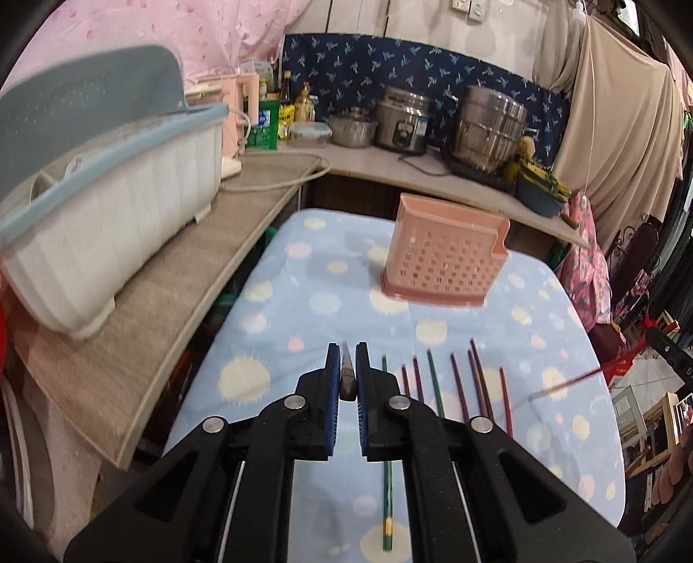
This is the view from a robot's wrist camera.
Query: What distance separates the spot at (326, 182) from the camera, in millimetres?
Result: The spot at (326, 182) sits about 863 millimetres away.
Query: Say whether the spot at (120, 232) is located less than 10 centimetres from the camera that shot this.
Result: No.
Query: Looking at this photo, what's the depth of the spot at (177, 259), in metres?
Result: Depth: 0.318 metres.
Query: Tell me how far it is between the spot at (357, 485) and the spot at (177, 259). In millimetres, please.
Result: Straight line: 357 millimetres.
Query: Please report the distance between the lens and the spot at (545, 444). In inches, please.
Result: 9.1 inches or so.
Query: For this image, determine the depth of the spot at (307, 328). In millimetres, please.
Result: The depth is 346 millimetres.
